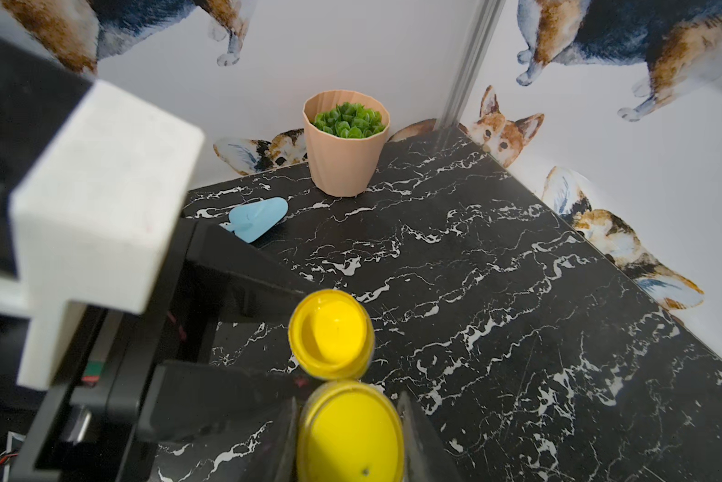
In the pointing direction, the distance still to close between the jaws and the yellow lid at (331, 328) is 27 millimeters.
